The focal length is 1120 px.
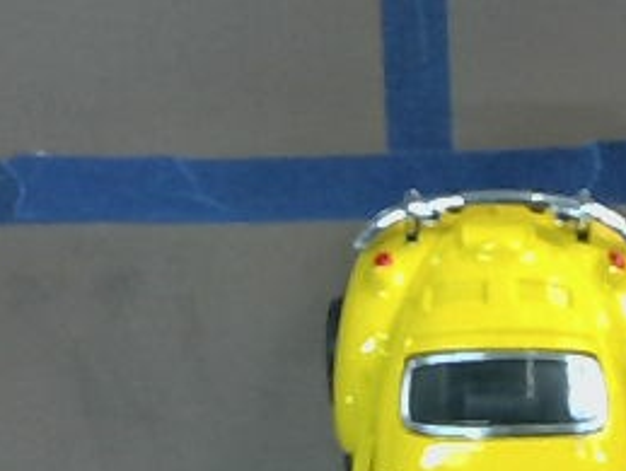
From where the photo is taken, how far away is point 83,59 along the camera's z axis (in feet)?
0.58

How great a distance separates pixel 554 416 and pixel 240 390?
0.06 metres

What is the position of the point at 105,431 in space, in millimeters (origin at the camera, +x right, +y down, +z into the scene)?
(-32, 31, 186)

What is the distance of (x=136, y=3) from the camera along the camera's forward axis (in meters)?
0.17

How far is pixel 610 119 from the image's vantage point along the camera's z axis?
165 millimetres

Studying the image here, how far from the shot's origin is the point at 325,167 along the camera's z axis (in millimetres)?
173

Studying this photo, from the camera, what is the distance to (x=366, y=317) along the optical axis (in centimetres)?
15.4

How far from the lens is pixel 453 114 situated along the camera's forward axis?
0.553 ft

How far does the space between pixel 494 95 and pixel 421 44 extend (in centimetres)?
1.3

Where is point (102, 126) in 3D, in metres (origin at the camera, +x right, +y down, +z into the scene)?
(-0.032, -0.017, 0.177)

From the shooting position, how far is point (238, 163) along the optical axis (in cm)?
17.5

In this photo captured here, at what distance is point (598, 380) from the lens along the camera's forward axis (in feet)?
0.47

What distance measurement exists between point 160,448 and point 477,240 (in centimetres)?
6.5

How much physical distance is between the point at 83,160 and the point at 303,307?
0.04 m

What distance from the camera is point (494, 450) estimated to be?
0.463ft

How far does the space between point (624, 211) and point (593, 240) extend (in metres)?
0.02

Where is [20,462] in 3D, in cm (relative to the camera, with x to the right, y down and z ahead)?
(-4.6, 3.6, 18.9)

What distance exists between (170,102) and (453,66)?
1.71 inches
